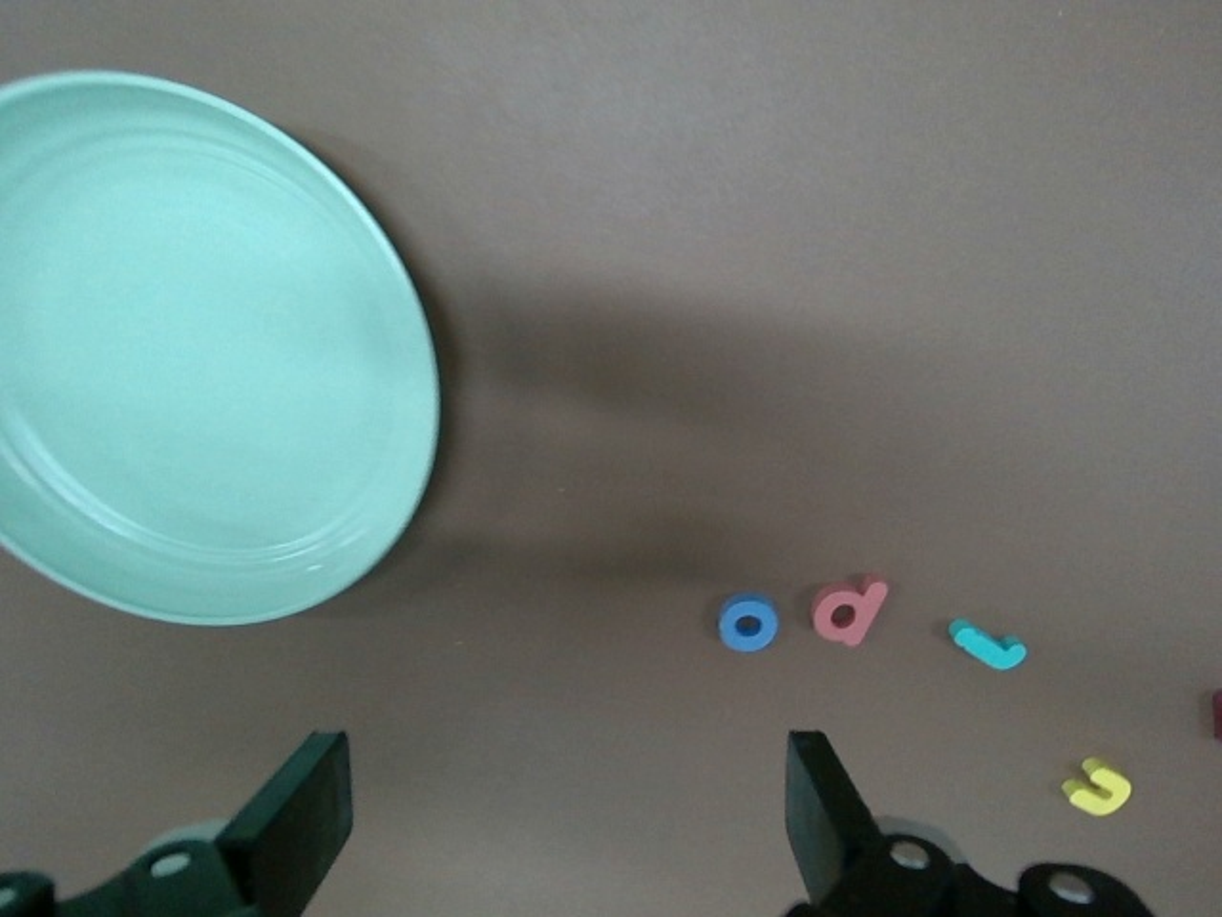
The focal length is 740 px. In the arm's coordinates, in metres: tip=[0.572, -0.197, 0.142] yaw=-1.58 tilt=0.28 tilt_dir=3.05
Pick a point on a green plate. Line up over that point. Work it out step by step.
Green plate: at (218, 367)
Spot straight below the gripper: (598, 491)
Offset right in the picture: about -0.144 m
Offset up in the picture: about 0.055 m
Picture right, in the arm's axes = (cos(yaw), sin(yaw)) = (cos(-1.58), sin(-1.58)) = (-0.009, -1.000)
Picture up, in the arm's axes = (-sin(yaw), cos(yaw)) = (1.000, -0.009)
Move = offset right * picture right + offset up * picture up = -0.144 * (-0.009, -1.000) + 0.055 * (1.000, -0.009) = (0.056, 0.144) m
Target = tip + move = (0.572, -0.197) + (0.056, 0.144) = (0.628, -0.053) m
Distance to move = sqrt(0.056^2 + 0.144^2) = 0.155 m
Already lined up (within 0.02 m)? 0.155 >= 0.02, so no
